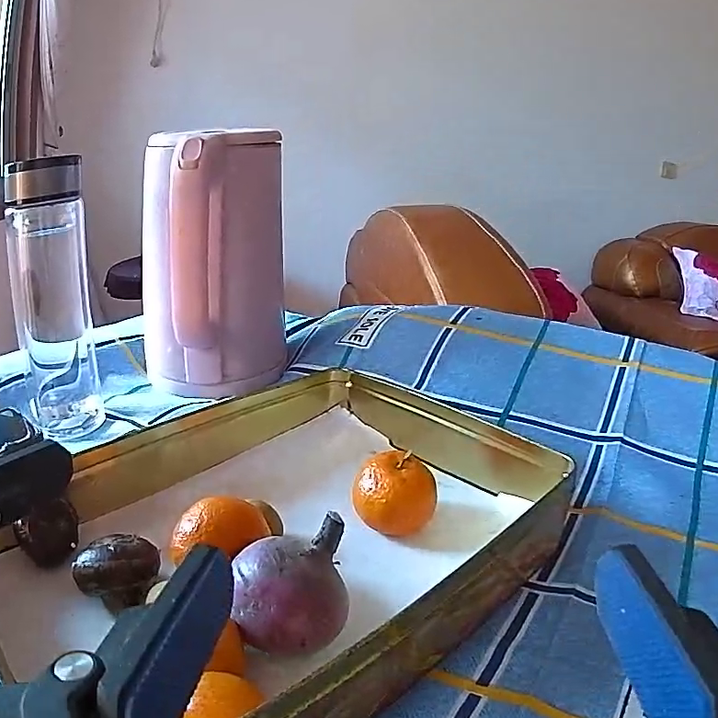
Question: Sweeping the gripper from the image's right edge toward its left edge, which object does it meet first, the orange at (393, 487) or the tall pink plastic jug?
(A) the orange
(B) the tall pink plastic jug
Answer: (A)

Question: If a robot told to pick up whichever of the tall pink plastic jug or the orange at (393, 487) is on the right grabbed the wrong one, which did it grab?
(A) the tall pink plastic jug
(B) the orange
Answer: (A)

